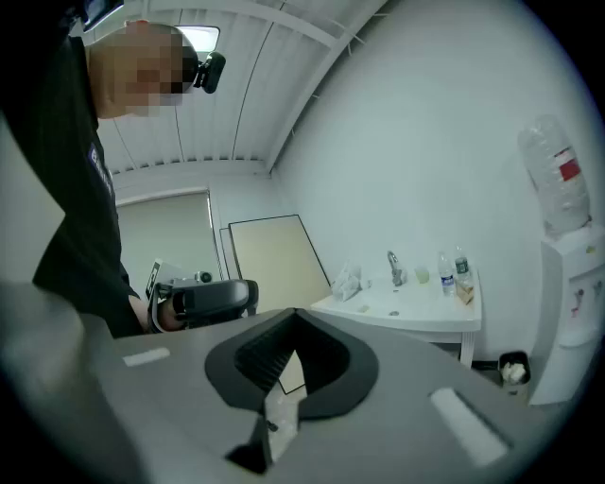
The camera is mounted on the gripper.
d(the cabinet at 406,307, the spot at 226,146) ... 8.7ft
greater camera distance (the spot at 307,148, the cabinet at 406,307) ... The spot at 307,148
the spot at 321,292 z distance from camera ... 5.1ft
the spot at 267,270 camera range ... 4.7ft
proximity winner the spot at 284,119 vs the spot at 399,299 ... The spot at 399,299
